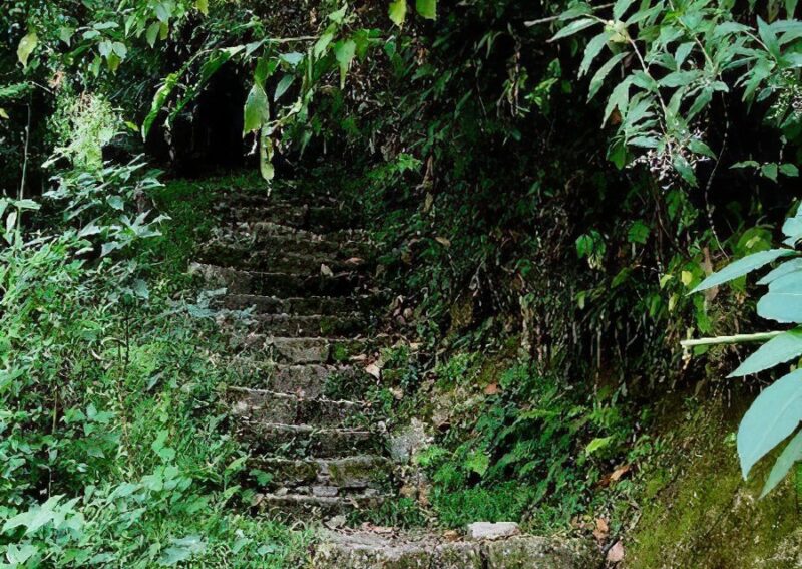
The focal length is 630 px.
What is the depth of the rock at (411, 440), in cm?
393.8
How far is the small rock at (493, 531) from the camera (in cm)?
286.5
